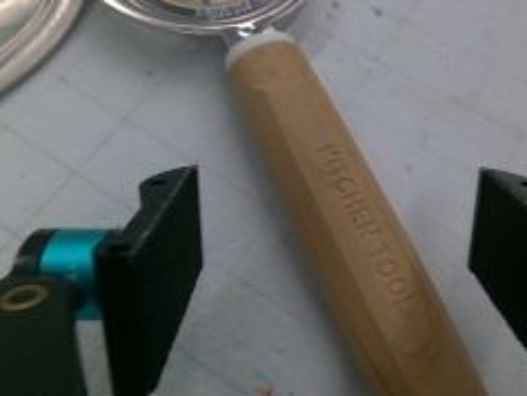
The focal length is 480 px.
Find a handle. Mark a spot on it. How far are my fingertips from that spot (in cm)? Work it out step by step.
Where the fingertips would meet: at (332, 210), depth ≈ 11.4 cm
Handle: at (388, 305), depth ≈ 9.7 cm
Ahead = object depth - fingertip depth = 9.7 - 11.4 = -1.7 cm
Right of the fingertips ≈ 1.0 cm
Down from the fingertips ≈ 1.8 cm
Distance = √(ahead² + right² + down²) = √((-1.7)² + 1.0² + 1.8²) = 2.7 cm
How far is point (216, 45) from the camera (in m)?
0.145
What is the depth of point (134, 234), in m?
0.070
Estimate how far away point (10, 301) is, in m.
0.060
